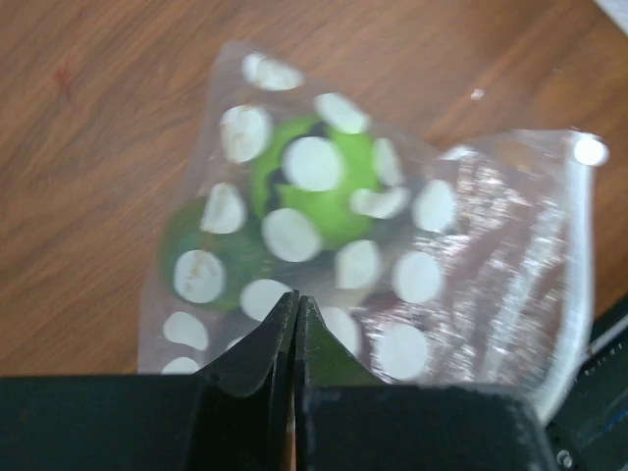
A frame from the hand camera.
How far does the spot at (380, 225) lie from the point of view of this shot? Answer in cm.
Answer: 20.3 cm or so.
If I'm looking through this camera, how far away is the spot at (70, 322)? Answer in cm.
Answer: The depth is 27.1 cm.
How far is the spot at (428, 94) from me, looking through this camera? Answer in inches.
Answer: Maybe 10.9 in.
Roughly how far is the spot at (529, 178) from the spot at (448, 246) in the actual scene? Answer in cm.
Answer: 6.4 cm
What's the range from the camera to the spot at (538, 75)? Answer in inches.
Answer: That's 11.3 in.
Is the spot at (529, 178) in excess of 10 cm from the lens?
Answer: Yes.
